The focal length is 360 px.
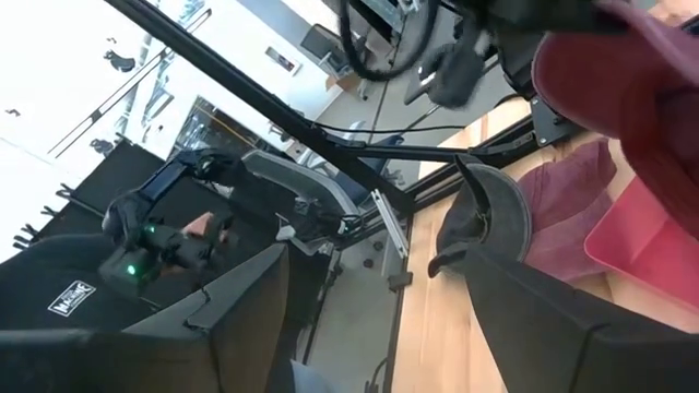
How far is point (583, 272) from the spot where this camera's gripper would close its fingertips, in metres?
0.377

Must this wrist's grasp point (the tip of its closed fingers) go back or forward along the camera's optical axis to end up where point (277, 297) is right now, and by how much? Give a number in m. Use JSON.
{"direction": "back", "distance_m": 0.019}

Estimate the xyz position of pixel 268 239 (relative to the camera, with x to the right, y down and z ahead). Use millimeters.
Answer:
(-556, 290, 2551)

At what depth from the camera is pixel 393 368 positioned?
0.585m

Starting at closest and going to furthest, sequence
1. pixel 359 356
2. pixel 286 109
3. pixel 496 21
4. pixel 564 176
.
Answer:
pixel 496 21, pixel 564 176, pixel 286 109, pixel 359 356

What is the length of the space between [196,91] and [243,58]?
91.7 cm

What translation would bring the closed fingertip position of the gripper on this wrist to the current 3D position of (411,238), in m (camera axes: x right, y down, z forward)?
(0.128, 0.064, 0.635)

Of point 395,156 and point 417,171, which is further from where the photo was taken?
point 417,171

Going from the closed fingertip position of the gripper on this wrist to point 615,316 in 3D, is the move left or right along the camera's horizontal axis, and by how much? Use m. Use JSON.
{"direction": "right", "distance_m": 0.039}

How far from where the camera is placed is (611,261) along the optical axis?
37.5 cm

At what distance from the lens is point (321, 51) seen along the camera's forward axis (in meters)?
5.028

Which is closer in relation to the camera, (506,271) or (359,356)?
(506,271)

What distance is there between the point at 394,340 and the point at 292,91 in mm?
4905

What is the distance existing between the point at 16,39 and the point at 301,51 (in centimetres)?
307.0

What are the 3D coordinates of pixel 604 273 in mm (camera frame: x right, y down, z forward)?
(297, 85, 400)

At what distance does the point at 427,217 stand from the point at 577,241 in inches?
13.67

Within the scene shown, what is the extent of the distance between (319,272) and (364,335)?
0.818 m

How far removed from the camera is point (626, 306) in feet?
1.201

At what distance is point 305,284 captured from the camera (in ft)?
8.985

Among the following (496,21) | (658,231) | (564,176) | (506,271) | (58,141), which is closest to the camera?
(506,271)

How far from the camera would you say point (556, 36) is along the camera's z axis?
253 mm

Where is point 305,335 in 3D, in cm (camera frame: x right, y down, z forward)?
(-29.8, 101.5, 262.7)

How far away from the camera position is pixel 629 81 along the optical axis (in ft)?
0.873

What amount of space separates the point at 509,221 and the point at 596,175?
0.115 metres

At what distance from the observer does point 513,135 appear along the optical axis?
63.6cm

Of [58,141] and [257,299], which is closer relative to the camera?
[257,299]

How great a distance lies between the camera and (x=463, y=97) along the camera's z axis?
22.7cm
